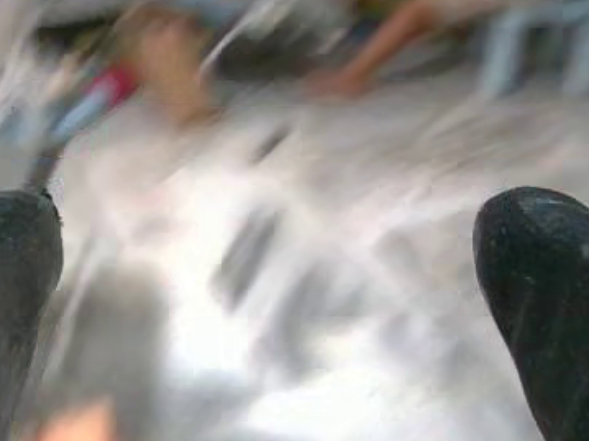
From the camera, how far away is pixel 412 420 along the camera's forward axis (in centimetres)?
108.0

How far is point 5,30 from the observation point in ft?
2.880

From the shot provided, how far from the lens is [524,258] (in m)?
0.092

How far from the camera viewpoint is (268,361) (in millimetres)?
1185

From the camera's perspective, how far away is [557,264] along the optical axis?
3.33 inches

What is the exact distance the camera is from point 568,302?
8.2 cm

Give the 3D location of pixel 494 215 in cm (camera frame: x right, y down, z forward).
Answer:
(2.9, -0.1, 10.2)

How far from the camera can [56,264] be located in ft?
0.324

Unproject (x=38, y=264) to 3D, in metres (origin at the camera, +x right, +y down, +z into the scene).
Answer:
(-0.033, 0.006, 0.085)

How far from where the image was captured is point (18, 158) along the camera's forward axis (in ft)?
3.298

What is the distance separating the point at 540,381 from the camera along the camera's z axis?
89 mm
